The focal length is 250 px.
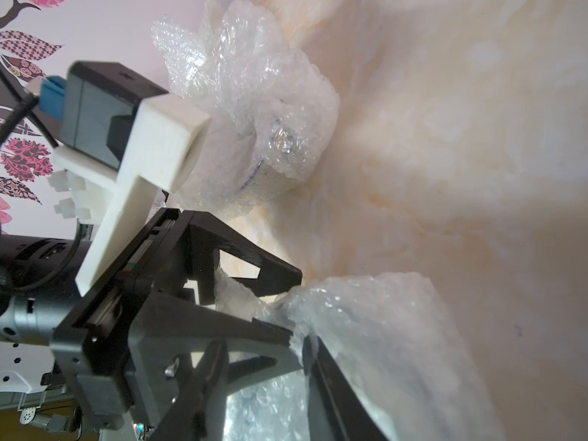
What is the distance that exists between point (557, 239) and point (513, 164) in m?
0.033

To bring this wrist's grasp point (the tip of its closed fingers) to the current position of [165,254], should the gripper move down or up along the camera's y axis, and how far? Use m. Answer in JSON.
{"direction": "up", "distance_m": 0.031}

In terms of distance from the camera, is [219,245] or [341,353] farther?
[219,245]

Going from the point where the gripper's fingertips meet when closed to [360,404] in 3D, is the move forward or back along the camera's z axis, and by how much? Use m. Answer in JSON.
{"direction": "back", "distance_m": 0.030}

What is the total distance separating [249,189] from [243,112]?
0.052 m

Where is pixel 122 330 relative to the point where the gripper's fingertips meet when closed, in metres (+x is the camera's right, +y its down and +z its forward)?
(-0.070, 0.000, 0.012)

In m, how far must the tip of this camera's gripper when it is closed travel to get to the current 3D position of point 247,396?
0.056

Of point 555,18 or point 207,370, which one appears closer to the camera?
point 207,370

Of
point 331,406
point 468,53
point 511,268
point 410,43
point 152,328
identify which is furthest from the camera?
point 410,43

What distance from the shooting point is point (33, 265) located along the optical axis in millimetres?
124

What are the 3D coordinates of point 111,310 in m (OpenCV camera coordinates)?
(-0.082, 0.038, 0.103)

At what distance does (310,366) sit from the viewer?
0.288ft

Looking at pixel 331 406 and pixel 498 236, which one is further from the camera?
pixel 498 236

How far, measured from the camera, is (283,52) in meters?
0.149

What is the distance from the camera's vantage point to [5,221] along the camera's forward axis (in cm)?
46.4

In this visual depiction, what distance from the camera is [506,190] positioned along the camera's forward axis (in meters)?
0.121

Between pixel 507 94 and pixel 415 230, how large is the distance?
71mm

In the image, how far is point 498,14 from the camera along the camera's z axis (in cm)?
13.5

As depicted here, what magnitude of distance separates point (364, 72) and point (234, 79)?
0.098 metres

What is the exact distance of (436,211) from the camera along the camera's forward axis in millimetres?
140

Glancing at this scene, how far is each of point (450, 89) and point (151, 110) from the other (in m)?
0.153

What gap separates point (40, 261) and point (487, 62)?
0.262 m

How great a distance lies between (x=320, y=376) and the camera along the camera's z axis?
7.5 cm

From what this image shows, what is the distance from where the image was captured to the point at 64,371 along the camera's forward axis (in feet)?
0.308

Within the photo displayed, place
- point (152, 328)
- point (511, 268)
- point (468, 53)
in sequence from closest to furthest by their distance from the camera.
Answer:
1. point (152, 328)
2. point (511, 268)
3. point (468, 53)

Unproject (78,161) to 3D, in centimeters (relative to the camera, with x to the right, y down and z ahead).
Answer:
(-8.9, -2.3, 9.1)

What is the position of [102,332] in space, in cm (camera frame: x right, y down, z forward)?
(-8.3, 4.5, 9.9)
